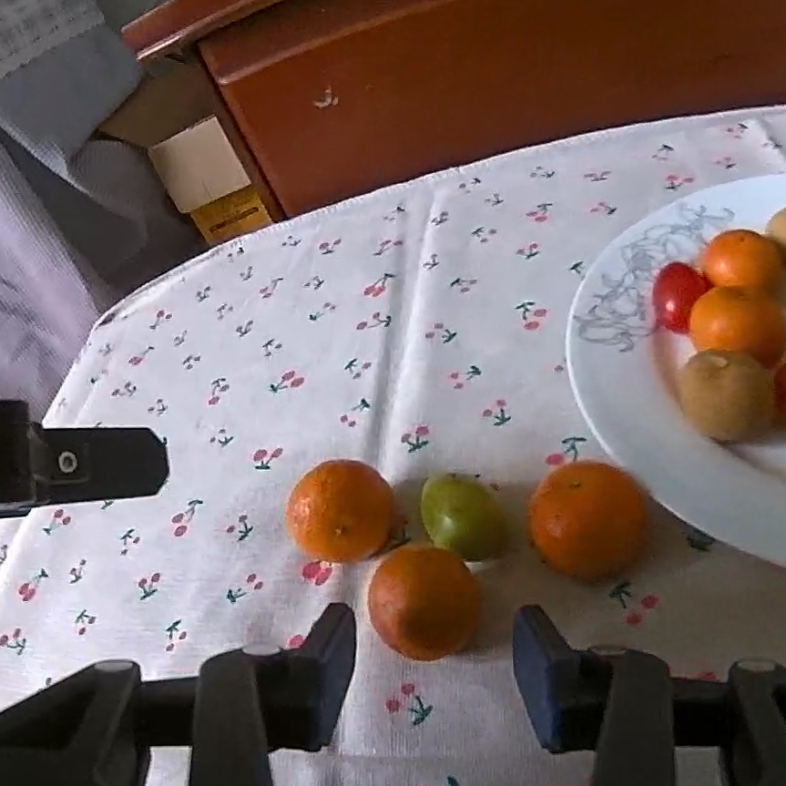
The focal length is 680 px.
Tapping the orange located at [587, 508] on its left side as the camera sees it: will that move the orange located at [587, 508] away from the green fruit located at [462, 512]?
yes
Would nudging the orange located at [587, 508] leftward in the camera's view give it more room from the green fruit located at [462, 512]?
no
